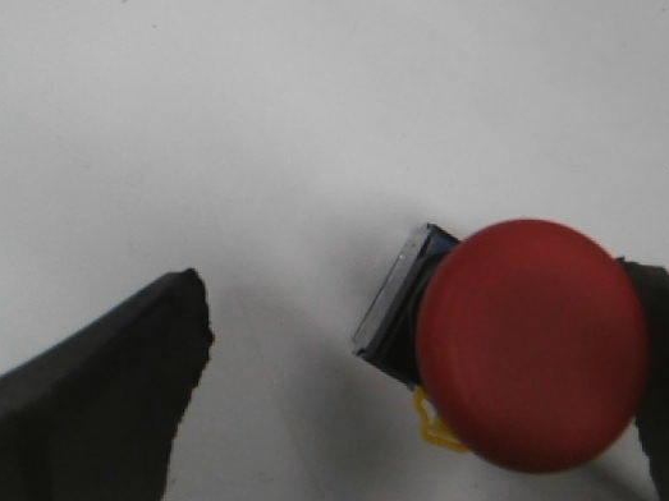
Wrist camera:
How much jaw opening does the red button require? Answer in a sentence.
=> The span of the red button from edge to edge is 38 mm.
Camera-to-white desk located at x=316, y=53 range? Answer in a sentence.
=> The camera depth at the white desk is 179 mm.
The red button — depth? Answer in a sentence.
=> The camera depth at the red button is 99 mm.
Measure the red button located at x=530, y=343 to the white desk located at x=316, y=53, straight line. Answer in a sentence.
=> From the red button to the white desk it is 109 mm.
